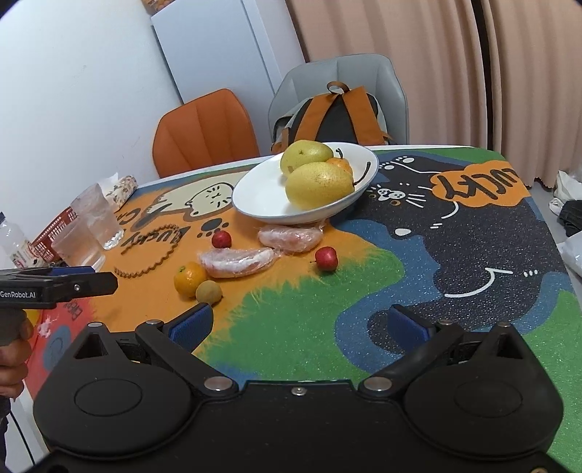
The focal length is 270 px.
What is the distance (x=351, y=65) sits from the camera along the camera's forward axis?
73.1 centimetres

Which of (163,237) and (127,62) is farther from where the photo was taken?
(127,62)

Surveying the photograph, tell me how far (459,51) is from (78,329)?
5.639 feet

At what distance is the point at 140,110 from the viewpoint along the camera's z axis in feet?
3.161

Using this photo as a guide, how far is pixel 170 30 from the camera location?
883 mm

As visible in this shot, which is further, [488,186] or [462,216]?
[488,186]

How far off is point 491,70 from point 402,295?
1.497 m

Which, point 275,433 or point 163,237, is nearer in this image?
point 275,433

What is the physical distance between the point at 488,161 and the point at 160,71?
1.387 metres

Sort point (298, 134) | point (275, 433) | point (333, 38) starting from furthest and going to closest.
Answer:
point (333, 38) → point (298, 134) → point (275, 433)

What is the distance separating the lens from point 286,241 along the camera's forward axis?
11.61 inches

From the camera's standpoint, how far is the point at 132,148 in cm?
95.9

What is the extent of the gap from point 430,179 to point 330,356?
0.914 feet

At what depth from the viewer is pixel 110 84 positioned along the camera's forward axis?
787mm

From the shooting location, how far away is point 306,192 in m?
0.308

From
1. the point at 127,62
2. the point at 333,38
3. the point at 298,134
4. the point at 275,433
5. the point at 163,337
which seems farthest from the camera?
the point at 333,38

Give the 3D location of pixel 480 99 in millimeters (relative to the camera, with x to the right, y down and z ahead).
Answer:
(967, -749, 1058)

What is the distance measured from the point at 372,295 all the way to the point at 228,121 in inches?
41.41

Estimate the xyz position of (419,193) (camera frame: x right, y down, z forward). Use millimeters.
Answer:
(158, -61, 327)

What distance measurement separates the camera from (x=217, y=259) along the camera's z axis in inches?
11.64

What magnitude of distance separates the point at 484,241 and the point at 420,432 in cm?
26.2

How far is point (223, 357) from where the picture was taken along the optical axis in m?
0.223

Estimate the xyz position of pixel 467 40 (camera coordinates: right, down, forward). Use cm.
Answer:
(85.4, -100.9, 88.5)
